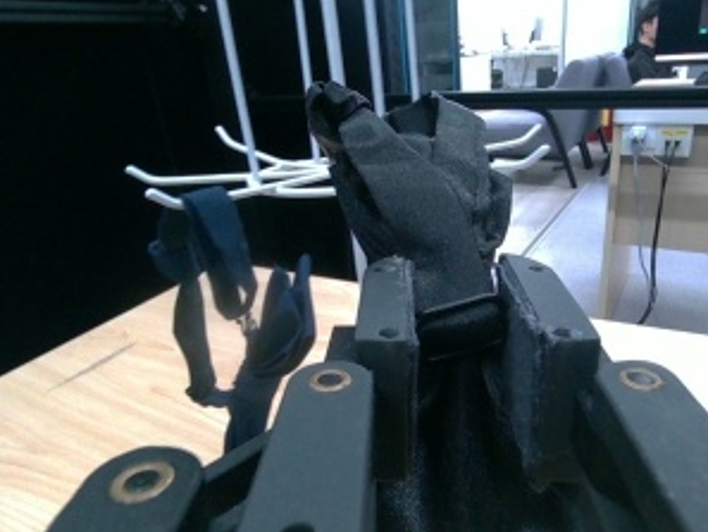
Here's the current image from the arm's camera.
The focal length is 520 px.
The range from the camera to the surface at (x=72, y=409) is 0.46 meters.
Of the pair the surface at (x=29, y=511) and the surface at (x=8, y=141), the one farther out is the surface at (x=8, y=141).
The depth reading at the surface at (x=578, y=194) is 2.82 meters.
